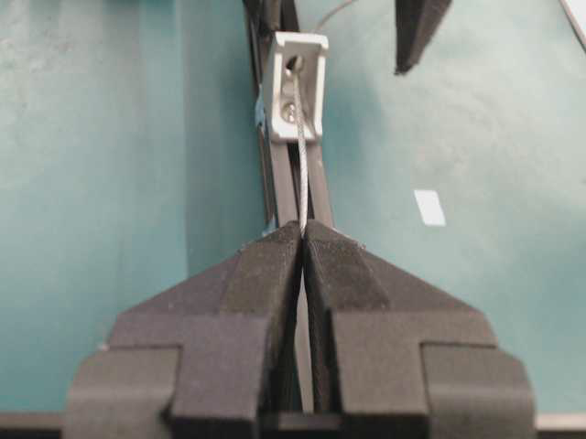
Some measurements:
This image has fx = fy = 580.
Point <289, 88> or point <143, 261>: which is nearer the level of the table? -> Point <143, 261>
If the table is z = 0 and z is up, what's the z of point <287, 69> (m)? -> About 0.048 m
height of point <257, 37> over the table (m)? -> About 0.032 m
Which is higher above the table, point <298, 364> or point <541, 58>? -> Point <298, 364>
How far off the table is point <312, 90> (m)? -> About 0.046 m
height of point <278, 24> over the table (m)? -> About 0.033 m
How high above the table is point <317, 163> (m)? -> About 0.036 m
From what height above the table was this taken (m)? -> About 0.197 m
